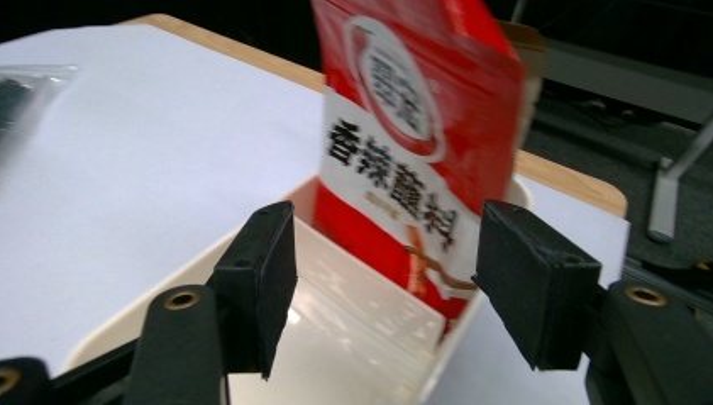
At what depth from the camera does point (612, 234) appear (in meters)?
0.329

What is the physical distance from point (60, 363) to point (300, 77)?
41.7 centimetres

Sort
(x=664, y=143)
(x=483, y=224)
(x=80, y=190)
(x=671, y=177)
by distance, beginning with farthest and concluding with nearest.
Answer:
(x=664, y=143)
(x=671, y=177)
(x=80, y=190)
(x=483, y=224)

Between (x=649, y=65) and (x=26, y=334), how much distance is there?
181.6 centimetres

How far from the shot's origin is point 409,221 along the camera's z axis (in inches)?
7.98

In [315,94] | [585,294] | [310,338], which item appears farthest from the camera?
[315,94]

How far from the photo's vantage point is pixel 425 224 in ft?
0.626

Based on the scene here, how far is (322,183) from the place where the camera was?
0.256 meters

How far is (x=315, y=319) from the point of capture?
0.245 metres

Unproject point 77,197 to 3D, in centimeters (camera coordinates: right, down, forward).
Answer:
(-24.0, -0.4, 31.3)

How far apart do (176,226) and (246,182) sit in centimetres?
7.3

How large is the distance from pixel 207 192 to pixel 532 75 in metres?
0.271

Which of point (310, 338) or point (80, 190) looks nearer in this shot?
point (310, 338)

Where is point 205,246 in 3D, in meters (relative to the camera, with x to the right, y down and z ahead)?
(-0.117, 0.034, 0.285)

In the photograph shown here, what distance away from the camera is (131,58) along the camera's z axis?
503mm

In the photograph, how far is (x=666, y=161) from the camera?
1.511 metres

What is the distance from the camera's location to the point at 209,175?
0.344 meters

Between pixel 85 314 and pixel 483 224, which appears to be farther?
pixel 85 314

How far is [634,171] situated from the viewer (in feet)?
4.933

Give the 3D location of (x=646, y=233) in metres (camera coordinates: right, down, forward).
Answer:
(0.999, 0.105, 1.263)

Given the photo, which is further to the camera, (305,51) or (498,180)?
(305,51)

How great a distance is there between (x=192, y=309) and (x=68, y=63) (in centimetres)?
58.2

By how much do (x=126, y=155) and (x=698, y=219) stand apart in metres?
1.757
